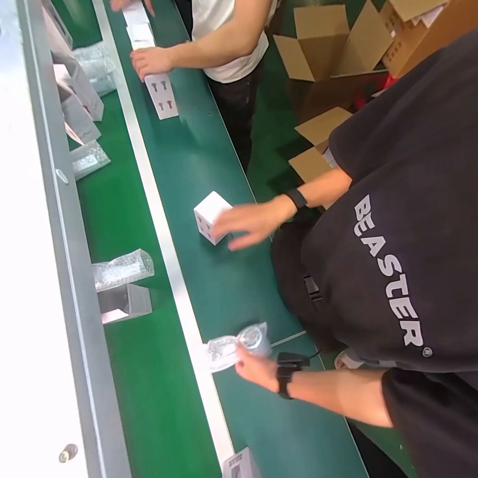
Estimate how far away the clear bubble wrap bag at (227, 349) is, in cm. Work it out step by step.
Opposite edges: (205, 357), (268, 338)
True span: about 16.3 cm
Span in the image = sqrt((268 - 205)^2 + (357 - 338)^2) = 66 px
Focal length: about 220 px
Depth = focal length * true span / span in the image = 220 * 16.3 / 66 = 54.3 cm
